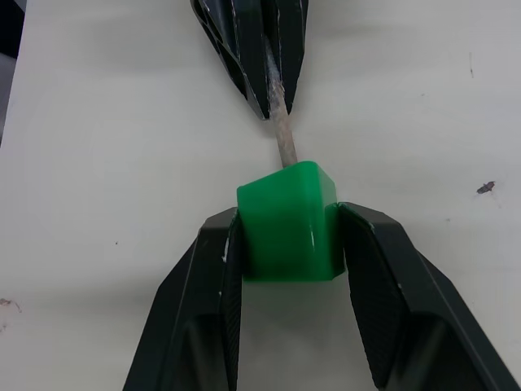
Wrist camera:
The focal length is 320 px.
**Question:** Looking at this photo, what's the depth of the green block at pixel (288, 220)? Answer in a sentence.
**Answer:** The green block at pixel (288, 220) sits 8.1 cm from the camera.

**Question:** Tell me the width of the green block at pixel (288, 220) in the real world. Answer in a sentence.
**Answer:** The span of the green block at pixel (288, 220) from edge to edge is 2.5 cm.

